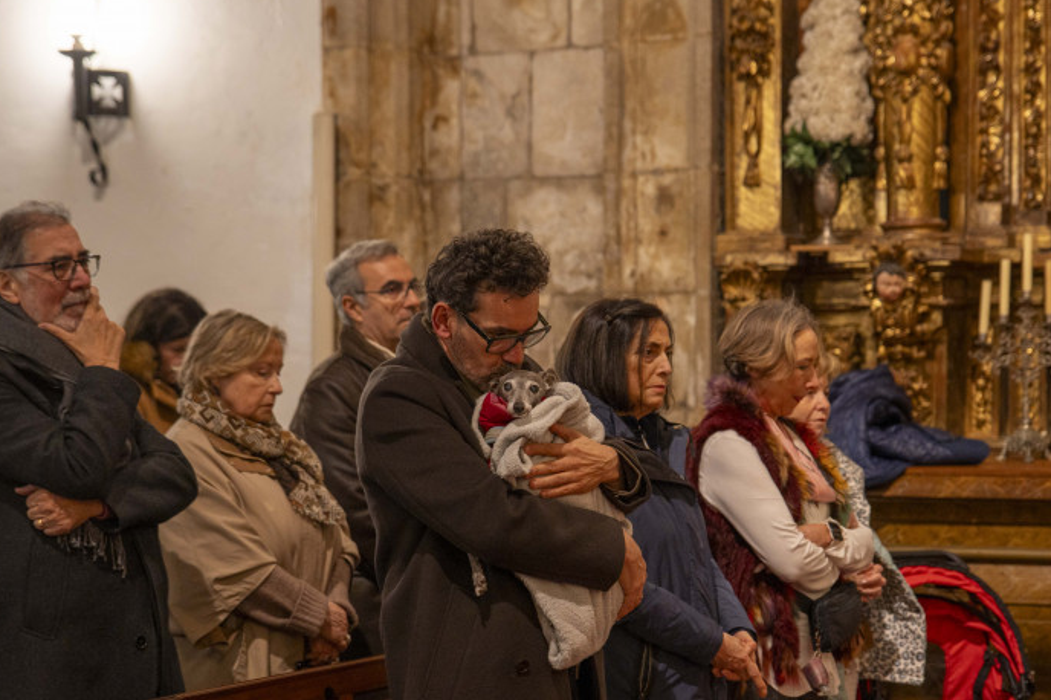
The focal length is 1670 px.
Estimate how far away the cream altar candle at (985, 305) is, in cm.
604.7
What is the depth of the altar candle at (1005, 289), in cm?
596.5
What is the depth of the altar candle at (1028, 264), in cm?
585.9
